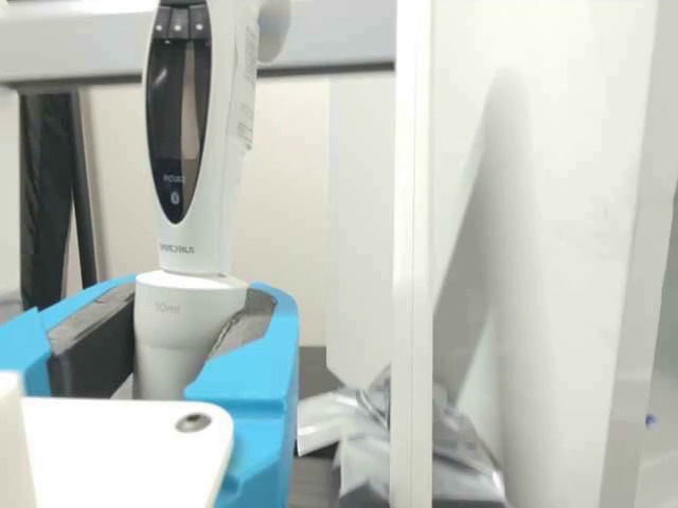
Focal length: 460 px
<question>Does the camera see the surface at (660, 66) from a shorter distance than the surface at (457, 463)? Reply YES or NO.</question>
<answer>YES</answer>
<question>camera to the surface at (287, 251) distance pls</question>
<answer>The surface at (287, 251) sits about 1120 mm away.</answer>
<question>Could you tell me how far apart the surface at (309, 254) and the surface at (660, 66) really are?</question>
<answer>Looks like 938 mm.</answer>
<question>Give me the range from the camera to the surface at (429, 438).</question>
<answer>Around 228 mm.</answer>
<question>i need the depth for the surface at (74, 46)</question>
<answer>283 mm.</answer>
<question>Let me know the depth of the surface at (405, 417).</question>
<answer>About 230 mm.</answer>
